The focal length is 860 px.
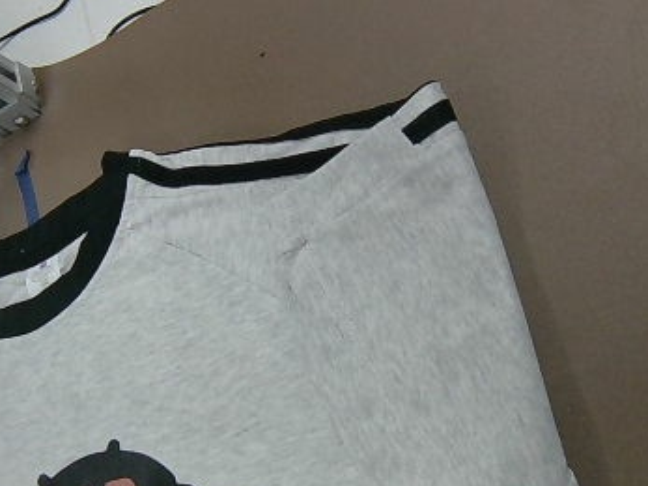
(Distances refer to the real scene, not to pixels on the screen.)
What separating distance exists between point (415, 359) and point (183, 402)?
0.449 ft

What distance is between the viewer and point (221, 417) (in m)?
0.45

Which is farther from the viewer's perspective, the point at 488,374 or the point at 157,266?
the point at 157,266

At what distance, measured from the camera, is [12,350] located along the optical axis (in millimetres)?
534

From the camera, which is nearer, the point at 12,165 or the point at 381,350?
the point at 381,350

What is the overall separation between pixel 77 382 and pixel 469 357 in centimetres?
24.0

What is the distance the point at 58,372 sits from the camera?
0.51 m

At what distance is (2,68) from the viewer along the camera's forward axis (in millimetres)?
557

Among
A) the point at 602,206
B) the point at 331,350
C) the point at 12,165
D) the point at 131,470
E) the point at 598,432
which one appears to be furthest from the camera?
the point at 12,165

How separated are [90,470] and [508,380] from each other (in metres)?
0.25

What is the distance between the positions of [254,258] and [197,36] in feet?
0.52

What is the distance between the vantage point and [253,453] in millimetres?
440

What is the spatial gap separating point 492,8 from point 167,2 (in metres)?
0.22

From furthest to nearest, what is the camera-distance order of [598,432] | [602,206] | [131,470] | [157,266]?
1. [157,266]
2. [131,470]
3. [602,206]
4. [598,432]

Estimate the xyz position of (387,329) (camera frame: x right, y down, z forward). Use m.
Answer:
(0.031, 0.043, 0.423)

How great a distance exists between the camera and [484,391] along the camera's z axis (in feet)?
1.27

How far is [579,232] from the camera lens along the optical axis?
402 millimetres

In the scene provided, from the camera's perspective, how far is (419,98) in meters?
0.43

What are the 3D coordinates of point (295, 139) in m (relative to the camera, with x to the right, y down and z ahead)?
(-0.016, -0.057, 0.484)

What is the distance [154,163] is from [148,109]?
0.04 meters

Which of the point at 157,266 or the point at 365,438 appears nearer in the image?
the point at 365,438

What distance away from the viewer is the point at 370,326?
42.8cm

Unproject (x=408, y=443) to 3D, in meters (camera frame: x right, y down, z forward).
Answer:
(0.039, 0.094, 0.401)
